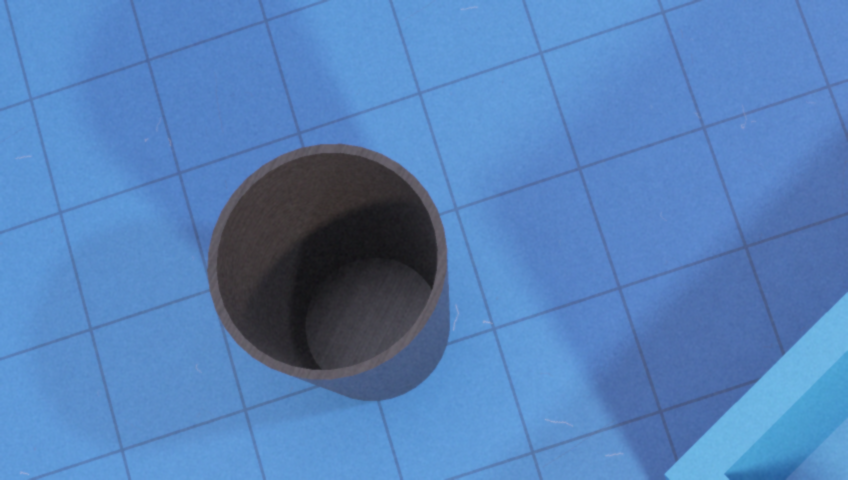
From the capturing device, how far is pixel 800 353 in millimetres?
672

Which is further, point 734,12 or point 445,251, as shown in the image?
point 734,12

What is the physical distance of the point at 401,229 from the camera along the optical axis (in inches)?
30.89

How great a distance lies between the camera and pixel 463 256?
2.690ft

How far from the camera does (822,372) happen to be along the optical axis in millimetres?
670

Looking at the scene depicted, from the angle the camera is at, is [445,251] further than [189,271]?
No

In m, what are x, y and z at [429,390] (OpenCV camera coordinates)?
(0.002, 0.052, 0.809)

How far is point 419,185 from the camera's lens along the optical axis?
734 mm

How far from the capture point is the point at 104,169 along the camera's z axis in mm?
848

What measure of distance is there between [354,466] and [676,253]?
133 mm

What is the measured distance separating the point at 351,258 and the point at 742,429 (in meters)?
0.20

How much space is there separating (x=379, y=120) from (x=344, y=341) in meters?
0.08

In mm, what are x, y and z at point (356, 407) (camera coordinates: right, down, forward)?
(-23, 58, 811)

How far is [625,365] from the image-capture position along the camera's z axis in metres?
0.80

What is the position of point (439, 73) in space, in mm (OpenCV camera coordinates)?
(6, -60, 839)

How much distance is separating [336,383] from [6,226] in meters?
0.17

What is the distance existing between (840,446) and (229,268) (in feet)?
0.69

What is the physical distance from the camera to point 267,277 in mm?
780

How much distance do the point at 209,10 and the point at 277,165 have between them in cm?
13.5

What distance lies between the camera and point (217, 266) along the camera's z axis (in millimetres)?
737
